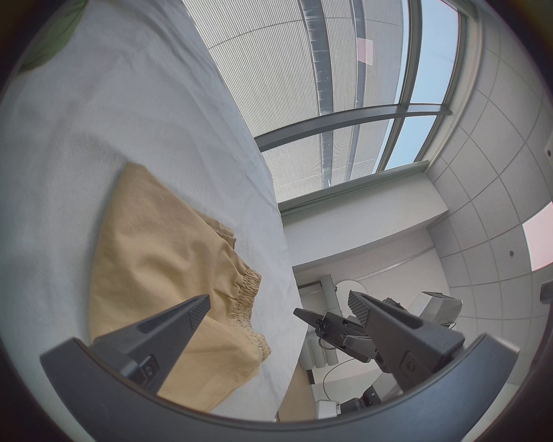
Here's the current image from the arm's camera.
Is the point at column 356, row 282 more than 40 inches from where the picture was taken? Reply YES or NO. YES.
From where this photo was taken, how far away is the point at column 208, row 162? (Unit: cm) About 30.9 centimeters.
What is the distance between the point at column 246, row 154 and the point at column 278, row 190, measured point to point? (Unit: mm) About 1260 millimeters.
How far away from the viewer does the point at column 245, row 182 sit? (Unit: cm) About 55.0 centimeters.
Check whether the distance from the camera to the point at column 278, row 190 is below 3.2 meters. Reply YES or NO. YES.
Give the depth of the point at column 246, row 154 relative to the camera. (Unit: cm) About 70.2 centimeters.
